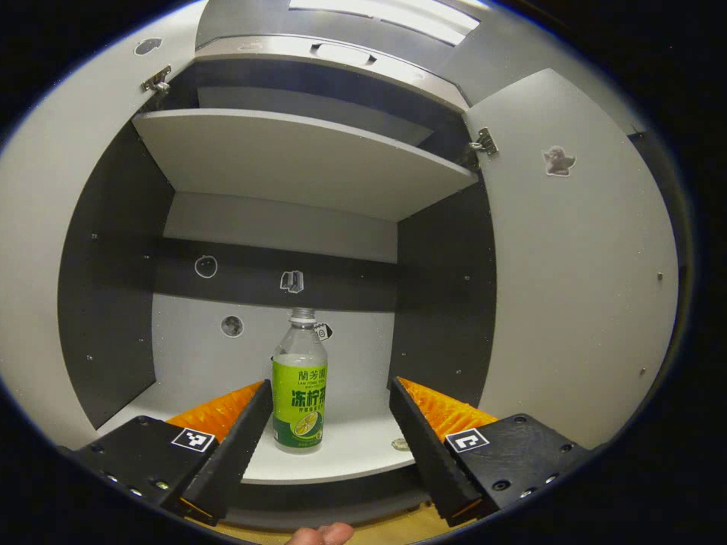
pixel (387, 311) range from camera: 19.3 in
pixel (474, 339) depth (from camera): 11.6 in
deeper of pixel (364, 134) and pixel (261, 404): pixel (364, 134)
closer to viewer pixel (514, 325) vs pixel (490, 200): pixel (514, 325)
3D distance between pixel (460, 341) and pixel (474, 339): 1.1 in
